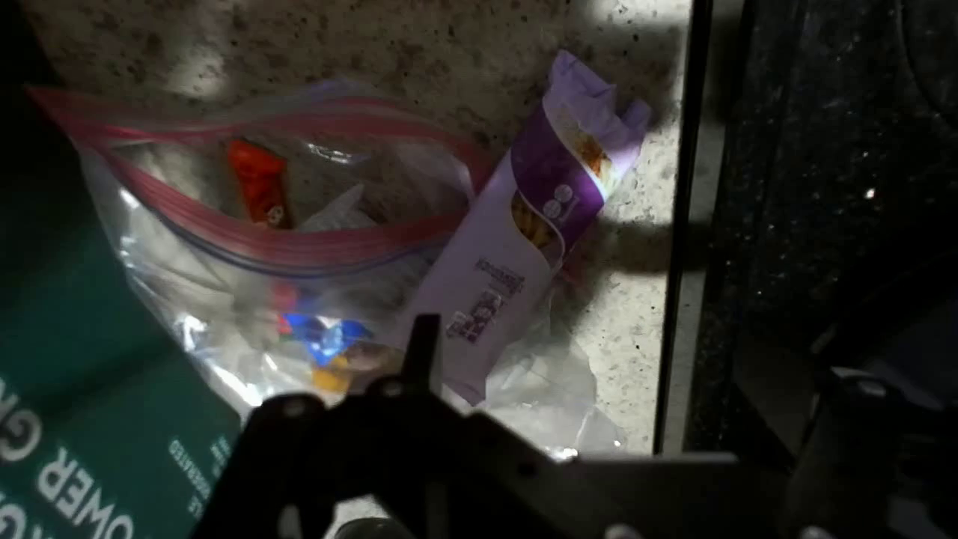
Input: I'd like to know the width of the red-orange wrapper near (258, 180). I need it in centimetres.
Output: 2.2 cm
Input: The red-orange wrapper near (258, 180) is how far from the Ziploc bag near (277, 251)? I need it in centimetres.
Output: 3.8 cm
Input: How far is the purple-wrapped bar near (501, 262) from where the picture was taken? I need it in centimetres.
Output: 23.8 cm
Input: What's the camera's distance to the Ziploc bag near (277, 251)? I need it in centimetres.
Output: 28.7 cm
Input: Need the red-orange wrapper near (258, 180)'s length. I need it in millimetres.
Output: 40 mm
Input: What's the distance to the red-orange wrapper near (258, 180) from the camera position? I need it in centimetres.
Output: 27.0 cm
